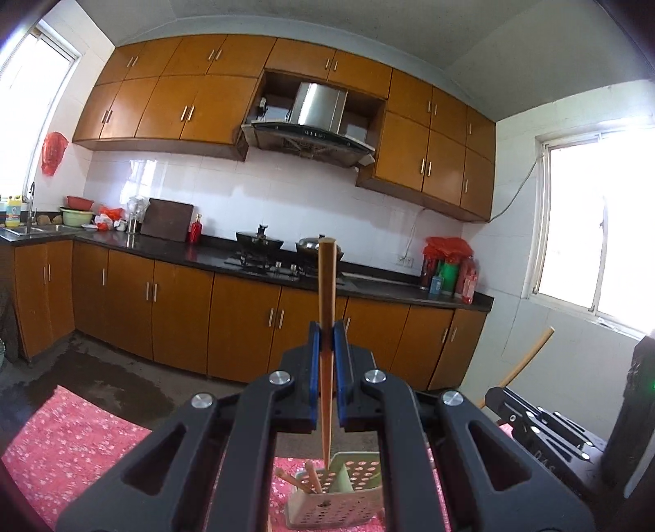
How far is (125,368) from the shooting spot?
3.679ft

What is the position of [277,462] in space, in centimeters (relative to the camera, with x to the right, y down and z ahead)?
(-8.5, 34.5, 33.9)

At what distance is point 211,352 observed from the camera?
52.08 inches

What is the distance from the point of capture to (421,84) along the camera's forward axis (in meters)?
1.501

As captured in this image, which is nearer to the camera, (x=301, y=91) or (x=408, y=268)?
(x=301, y=91)

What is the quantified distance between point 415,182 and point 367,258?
0.714 metres

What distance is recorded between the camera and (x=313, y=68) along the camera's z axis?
1357 millimetres

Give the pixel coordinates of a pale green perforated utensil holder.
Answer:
(340, 497)

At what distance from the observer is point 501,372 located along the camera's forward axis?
1.362 metres

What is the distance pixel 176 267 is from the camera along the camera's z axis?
1.212 metres

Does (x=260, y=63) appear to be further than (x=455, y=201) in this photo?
No

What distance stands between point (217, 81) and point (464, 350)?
2663 mm

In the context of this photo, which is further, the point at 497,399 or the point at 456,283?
the point at 456,283

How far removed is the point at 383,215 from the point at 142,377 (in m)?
2.121

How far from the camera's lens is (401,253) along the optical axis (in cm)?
205.9

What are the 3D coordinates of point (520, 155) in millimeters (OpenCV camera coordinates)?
(1564, -896, 1418)

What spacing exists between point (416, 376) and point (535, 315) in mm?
954

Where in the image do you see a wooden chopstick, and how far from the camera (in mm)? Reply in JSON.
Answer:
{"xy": [326, 287], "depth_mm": 105}

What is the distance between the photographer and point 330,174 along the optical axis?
1866mm
